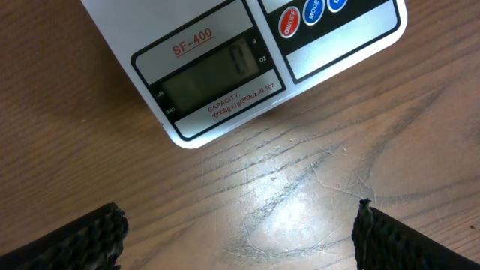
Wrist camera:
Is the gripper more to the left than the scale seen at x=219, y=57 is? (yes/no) No
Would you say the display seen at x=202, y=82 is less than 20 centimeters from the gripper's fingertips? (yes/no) Yes
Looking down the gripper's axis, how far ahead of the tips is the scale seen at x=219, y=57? 0.066 meters
